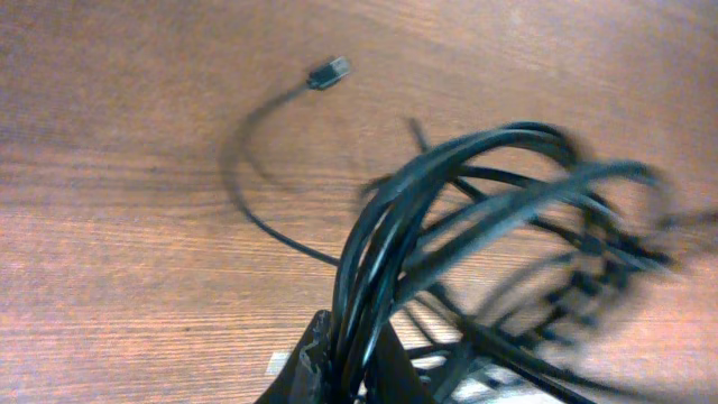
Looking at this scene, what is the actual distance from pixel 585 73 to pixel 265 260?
0.387 metres

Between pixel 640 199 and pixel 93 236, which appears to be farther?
pixel 640 199

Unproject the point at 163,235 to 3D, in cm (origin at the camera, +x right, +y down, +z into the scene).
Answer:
(-11.1, 1.8, 20.5)

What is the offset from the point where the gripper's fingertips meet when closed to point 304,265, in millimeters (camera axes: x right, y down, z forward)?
(-34, 6, 138)

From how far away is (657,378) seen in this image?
34.3 centimetres

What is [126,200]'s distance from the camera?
201mm

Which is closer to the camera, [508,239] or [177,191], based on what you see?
[177,191]

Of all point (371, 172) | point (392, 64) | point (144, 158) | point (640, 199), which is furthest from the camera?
point (640, 199)

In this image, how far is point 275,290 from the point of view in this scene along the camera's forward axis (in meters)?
0.223

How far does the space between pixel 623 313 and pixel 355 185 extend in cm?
29.1

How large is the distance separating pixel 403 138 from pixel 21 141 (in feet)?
0.756

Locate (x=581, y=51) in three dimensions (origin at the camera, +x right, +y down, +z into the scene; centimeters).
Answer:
(24.4, -16.7, 39.7)

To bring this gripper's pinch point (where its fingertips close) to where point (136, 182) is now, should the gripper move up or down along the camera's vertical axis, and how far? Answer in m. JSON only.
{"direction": "up", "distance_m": 0.045}

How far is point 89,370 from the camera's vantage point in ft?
0.592

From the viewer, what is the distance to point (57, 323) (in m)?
0.179

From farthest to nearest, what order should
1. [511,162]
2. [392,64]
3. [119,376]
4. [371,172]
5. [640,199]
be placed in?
[640,199] → [511,162] → [392,64] → [371,172] → [119,376]

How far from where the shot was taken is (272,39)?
0.255 m

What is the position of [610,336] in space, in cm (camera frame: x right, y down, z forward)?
(23.0, 12.2, 33.0)

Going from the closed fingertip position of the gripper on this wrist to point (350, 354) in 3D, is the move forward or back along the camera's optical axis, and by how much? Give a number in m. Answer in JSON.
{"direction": "back", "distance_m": 0.018}

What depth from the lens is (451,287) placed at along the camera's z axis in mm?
268

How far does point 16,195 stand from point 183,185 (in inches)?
3.03

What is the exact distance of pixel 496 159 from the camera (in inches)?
12.27

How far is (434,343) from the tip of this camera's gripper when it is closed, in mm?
177

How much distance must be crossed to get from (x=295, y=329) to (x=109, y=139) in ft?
0.504

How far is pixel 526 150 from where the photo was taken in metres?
0.335

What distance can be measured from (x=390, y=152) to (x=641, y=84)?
14.35 inches

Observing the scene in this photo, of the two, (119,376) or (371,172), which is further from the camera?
(371,172)
